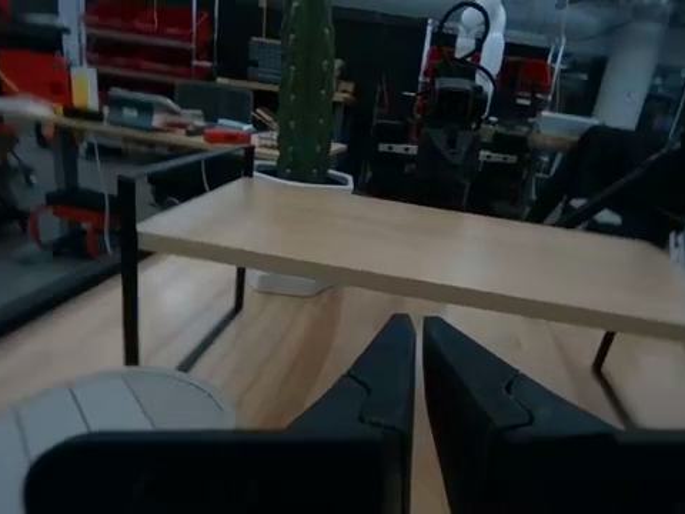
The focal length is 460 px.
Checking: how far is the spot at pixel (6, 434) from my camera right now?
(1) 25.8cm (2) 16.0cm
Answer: 1
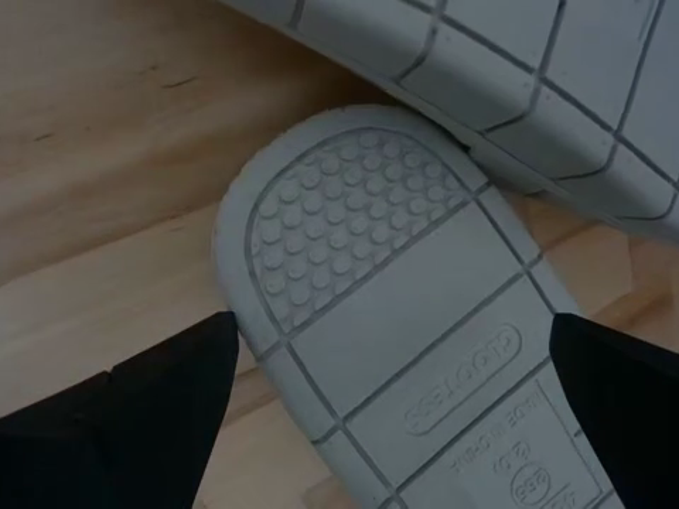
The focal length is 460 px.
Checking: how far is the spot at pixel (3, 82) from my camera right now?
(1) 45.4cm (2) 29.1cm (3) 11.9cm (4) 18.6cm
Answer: 3
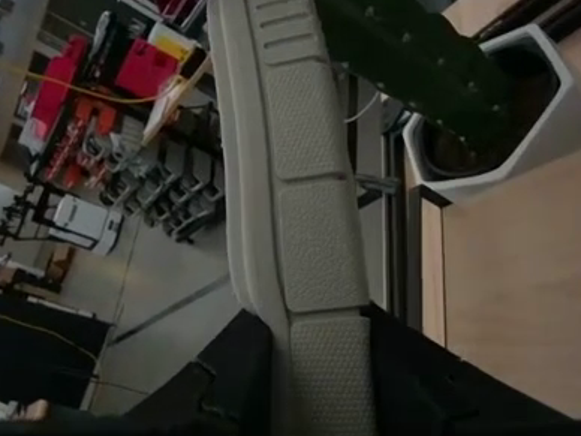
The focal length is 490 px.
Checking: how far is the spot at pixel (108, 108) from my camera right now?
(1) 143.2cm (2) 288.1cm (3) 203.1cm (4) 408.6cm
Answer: 2
